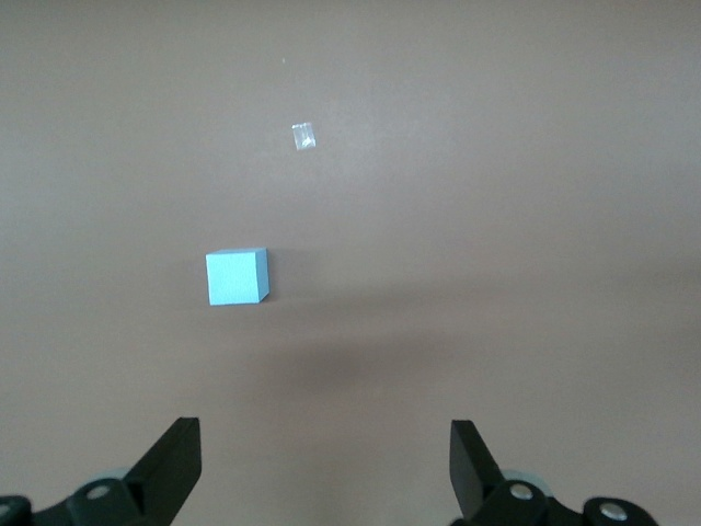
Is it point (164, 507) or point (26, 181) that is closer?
point (164, 507)

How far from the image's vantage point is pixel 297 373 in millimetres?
586

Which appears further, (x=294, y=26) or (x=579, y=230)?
(x=579, y=230)

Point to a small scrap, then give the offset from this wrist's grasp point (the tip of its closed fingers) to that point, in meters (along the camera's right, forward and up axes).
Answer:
[303,137], offset (-0.052, 0.367, 0.225)

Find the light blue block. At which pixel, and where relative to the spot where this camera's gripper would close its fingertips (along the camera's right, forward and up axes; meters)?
[236, 276], offset (-0.129, 0.337, 0.052)

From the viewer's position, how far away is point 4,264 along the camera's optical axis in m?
0.558

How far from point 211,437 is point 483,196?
1.643 ft

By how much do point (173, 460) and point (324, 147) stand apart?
457 millimetres

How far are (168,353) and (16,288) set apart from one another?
21.6 cm

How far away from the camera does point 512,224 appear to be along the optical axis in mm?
551

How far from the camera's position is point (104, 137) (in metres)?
0.530

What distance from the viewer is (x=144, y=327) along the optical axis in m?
0.574

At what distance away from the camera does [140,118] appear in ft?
1.728

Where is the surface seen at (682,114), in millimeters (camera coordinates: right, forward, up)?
(412, 528, 192)

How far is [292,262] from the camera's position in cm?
56.0

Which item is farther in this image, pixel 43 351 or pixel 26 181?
pixel 43 351

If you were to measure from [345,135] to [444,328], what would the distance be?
0.284 m

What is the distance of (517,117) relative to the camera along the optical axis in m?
0.528

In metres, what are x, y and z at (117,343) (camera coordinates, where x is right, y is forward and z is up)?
(-0.324, 0.578, -0.104)
